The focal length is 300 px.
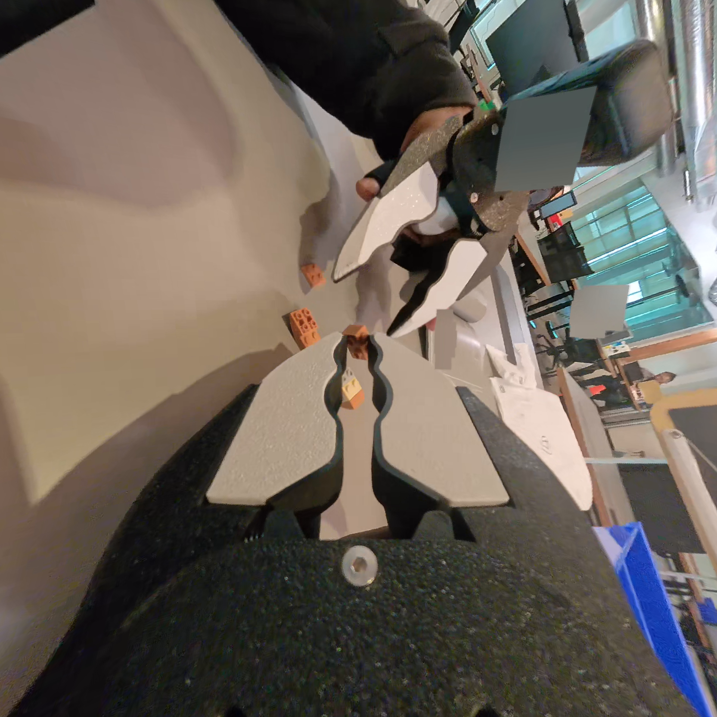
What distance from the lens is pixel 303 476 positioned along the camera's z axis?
0.221 feet

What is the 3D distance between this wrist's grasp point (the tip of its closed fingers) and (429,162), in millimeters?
130

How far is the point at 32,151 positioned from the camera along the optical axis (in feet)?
0.415

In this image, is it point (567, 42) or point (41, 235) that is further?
point (567, 42)

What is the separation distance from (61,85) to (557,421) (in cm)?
60.2

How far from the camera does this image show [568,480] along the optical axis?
42.5 cm

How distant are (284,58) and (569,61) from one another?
569.2 centimetres

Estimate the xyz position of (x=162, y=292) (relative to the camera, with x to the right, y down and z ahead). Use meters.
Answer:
(-0.095, -0.032, 0.146)

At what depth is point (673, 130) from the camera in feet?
16.315

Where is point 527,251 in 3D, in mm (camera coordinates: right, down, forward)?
(1317, -839, 2350)

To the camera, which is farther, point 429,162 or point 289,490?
point 429,162

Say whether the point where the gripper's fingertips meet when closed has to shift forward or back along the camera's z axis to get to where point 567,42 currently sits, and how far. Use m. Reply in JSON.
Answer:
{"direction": "forward", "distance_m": 3.756}

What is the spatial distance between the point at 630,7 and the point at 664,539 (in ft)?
23.397

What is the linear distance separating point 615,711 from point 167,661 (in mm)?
57

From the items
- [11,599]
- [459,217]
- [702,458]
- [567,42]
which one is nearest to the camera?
[11,599]

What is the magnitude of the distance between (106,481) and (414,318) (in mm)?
181

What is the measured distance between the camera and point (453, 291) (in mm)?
216

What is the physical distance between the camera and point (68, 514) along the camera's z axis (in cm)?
10.2

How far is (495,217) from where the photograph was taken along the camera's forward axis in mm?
209

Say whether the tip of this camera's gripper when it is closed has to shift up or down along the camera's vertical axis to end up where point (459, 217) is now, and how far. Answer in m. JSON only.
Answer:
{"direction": "up", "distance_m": 0.092}

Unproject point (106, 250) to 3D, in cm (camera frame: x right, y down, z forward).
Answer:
(-11.3, -4.8, 13.5)

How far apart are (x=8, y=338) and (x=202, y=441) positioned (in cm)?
9.2

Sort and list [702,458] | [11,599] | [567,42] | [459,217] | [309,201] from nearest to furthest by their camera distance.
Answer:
[11,599] < [459,217] < [309,201] < [702,458] < [567,42]

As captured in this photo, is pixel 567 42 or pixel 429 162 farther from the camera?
pixel 567 42

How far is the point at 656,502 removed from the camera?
6.604 ft

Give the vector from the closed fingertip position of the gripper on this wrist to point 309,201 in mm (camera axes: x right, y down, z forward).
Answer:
(-41, -123, 110)

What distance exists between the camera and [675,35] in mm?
3740
